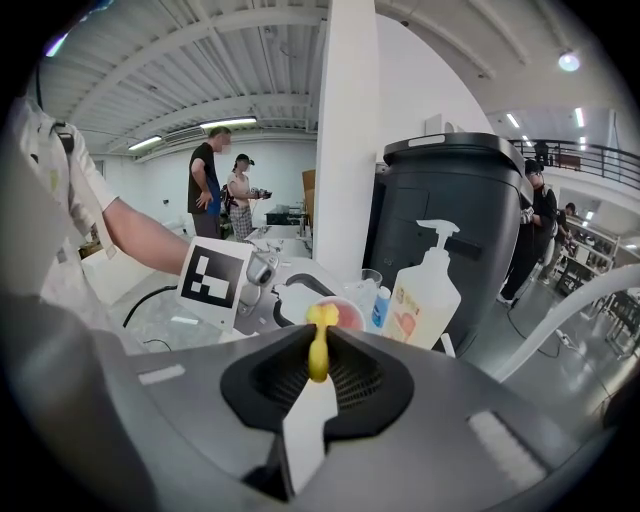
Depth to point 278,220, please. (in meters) about 1.615 m
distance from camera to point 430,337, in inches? about 7.4 in
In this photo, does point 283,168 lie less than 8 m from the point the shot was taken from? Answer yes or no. yes
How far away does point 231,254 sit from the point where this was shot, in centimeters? about 13.7 cm
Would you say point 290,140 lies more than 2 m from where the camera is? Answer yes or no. yes
